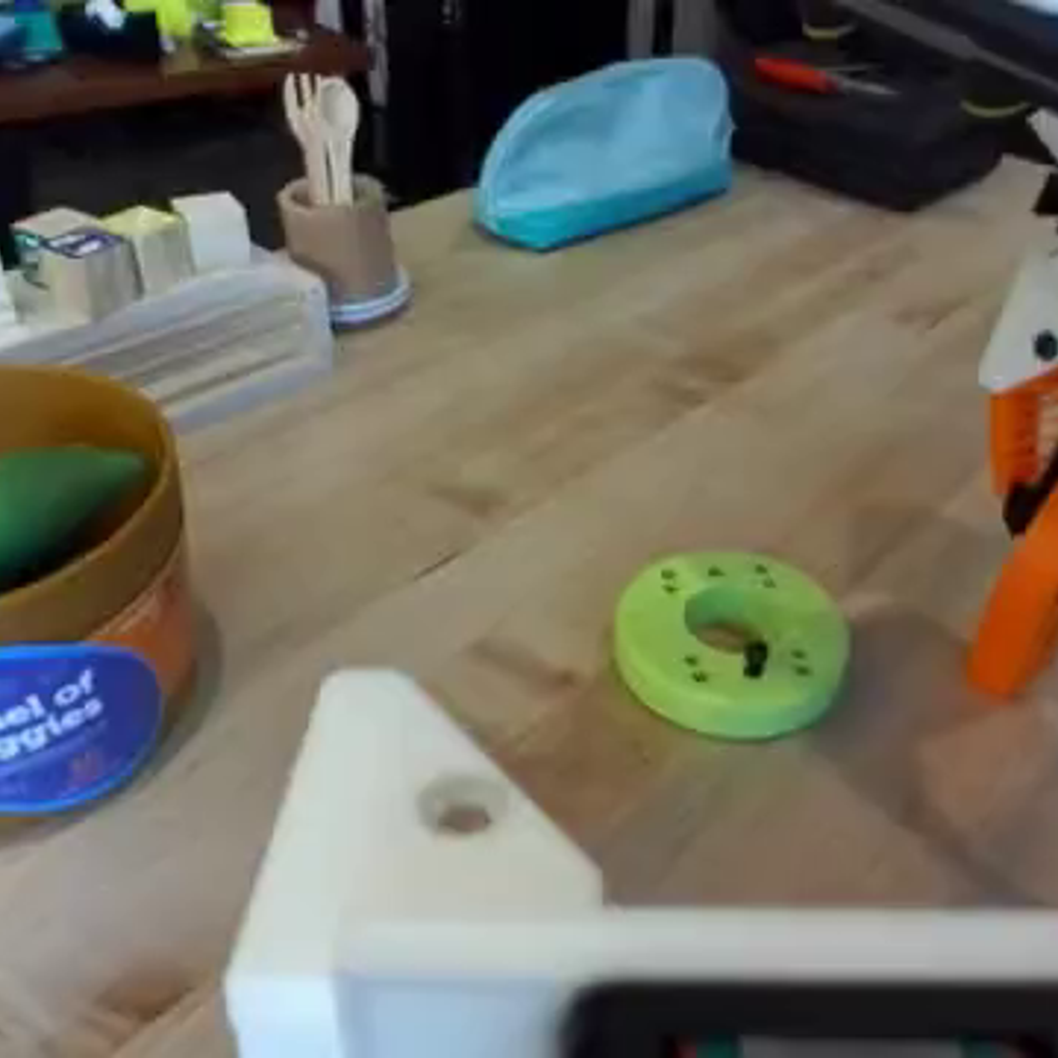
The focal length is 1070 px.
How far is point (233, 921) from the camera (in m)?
0.315
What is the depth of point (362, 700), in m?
0.126
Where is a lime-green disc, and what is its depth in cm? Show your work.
Position in the image: (730, 621)
Edges: (615, 646), (847, 646)
Size in pixels = 847 - 615 = 232 px
Actual size ~ 8.7 cm
Distance from the camera = focal length * actual size / size in pixels = 1070 * 8.7 / 232 = 40.1 cm
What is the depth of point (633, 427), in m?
0.548
